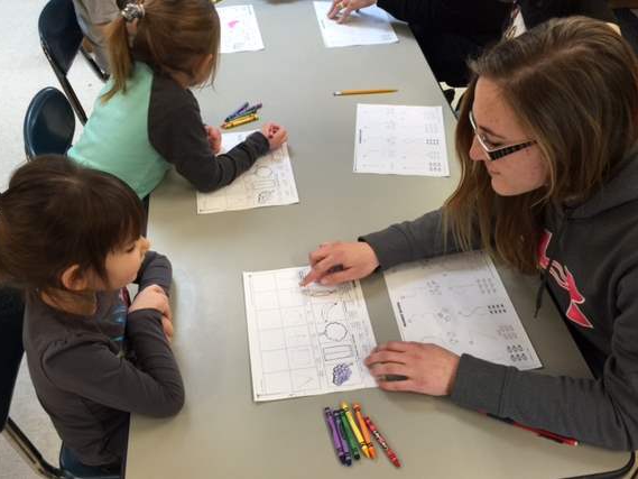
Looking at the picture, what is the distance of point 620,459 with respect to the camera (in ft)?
2.92

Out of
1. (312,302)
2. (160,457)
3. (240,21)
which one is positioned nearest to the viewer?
(160,457)

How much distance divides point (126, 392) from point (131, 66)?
2.51 feet

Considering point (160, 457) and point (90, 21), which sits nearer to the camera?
point (160, 457)

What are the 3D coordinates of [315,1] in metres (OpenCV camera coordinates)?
(-0.01, -0.85, 2.06)

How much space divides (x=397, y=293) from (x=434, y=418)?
27 cm

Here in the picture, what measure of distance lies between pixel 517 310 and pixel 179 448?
2.18ft

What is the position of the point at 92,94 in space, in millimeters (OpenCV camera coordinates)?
(-1202, -768, 3033)

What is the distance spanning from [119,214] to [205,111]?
0.74 metres

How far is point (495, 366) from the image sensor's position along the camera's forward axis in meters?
0.95

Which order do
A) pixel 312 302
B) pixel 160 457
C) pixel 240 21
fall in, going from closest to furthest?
pixel 160 457 < pixel 312 302 < pixel 240 21

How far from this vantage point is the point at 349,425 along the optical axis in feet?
3.03

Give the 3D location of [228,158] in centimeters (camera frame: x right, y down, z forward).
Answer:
(-22, -19, 138)

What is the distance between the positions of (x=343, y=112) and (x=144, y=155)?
1.81ft

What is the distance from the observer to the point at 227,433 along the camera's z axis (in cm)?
92

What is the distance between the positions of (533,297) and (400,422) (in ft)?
1.30

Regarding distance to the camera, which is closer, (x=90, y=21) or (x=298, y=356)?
(x=298, y=356)

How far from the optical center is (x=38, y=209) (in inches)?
33.9

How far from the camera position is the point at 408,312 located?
3.61 ft

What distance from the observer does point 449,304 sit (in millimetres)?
1113

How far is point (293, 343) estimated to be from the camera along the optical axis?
41.3 inches

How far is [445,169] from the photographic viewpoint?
1.42 meters
